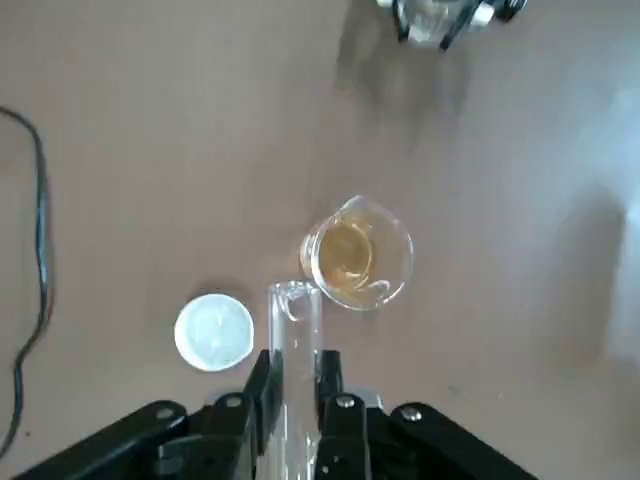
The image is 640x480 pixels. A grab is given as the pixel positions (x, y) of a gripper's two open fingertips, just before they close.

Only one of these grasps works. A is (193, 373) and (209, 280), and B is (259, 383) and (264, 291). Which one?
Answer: A

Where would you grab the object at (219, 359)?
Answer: [[168, 315], [264, 339]]

